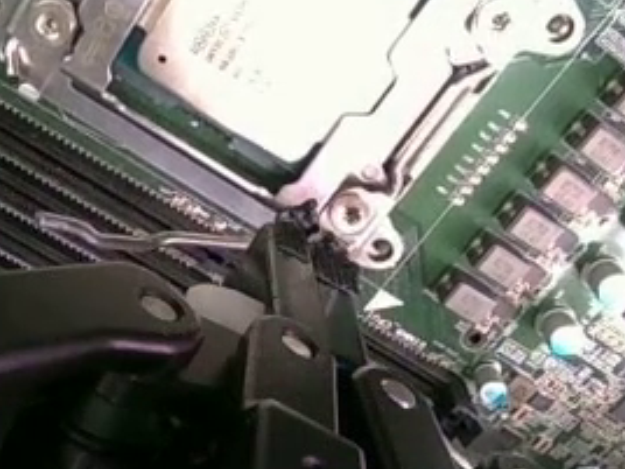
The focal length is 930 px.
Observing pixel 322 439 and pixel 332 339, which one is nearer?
pixel 322 439

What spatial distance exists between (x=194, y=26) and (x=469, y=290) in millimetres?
79

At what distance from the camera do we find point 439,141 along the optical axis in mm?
189

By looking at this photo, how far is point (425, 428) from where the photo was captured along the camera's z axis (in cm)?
12.1

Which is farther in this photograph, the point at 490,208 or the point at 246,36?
the point at 490,208

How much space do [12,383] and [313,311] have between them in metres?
0.056

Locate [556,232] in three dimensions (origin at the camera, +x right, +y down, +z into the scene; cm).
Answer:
(5.0, 0.0, 19.6)

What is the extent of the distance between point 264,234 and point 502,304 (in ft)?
0.252

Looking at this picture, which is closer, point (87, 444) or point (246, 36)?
point (87, 444)

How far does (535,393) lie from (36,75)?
0.434 ft

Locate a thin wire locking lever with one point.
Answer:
(122,241)

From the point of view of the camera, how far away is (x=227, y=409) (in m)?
0.106

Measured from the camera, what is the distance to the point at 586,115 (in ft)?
0.634

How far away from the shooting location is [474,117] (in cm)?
19.2

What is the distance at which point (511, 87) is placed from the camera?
0.191m

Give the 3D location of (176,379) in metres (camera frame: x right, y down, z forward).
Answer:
(-0.016, 0.017, 0.107)

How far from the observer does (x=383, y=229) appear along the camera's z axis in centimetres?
20.0

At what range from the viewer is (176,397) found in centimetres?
10.6
